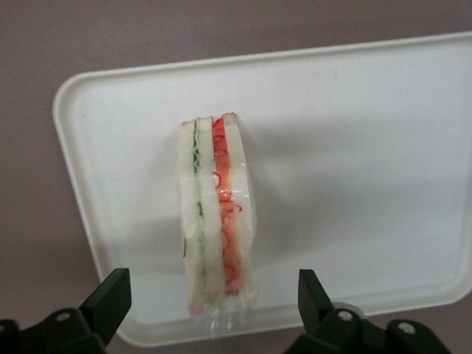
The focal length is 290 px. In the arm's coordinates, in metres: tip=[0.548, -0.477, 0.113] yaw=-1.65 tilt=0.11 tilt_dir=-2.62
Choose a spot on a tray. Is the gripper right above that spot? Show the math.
Tray: pixel (354, 147)
Where the gripper would land: (216, 261)
Gap right in the image ≈ 0.127 m
Gap up in the image ≈ 0.053 m
Image right, in the arm's axes = (cos(yaw), sin(yaw)) = (cos(-1.65), sin(-1.65)) = (-0.079, -0.997)
Image up, in the arm's axes = (-sin(yaw), cos(yaw)) = (0.997, -0.079)
Move = gap right × image right + gap up × image up = 0.127 × (-0.079, -0.997) + 0.053 × (0.997, -0.079) = (0.043, -0.131) m
Target = tip + move = (0.548, -0.477) + (0.043, -0.131) = (0.591, -0.608) m
Distance to move = √(0.043² + (-0.131)²) = 0.138 m
Lined up (within 0.02 m)? 0.138 ≥ 0.02, so no
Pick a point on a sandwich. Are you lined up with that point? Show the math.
Sandwich: pixel (217, 214)
Where the gripper would land: (216, 261)
Gap right in the image ≈ 0.001 m
Gap up in the image ≈ 0.025 m
Image right, in the arm's axes = (cos(yaw), sin(yaw)) = (cos(-1.65), sin(-1.65)) = (-0.079, -0.997)
Image up, in the arm's axes = (-sin(yaw), cos(yaw)) = (0.997, -0.079)
Move = gap right × image right + gap up × image up = 0.001 × (-0.079, -0.997) + 0.025 × (0.997, -0.079) = (0.025, -0.003) m
Target = tip + move = (0.548, -0.477) + (0.025, -0.003) = (0.573, -0.480) m
Distance to move = √(0.025² + (-0.003)²) = 0.025 m
Lined up (within 0.02 m)? 0.025 ≥ 0.02, so no
